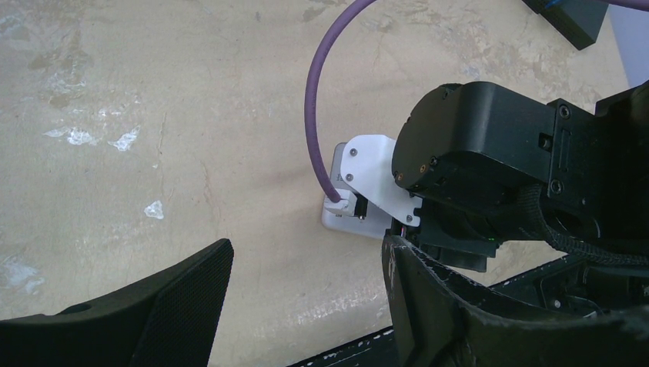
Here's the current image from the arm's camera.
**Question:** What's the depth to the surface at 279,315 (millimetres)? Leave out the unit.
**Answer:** 332

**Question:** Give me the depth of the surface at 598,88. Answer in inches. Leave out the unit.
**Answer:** 21.3

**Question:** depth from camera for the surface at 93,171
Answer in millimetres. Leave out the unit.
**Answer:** 297

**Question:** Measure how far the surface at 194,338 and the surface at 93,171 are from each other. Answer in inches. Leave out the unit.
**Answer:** 10.5

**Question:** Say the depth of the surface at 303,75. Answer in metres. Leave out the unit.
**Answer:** 0.375

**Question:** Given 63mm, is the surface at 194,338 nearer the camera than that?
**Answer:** no

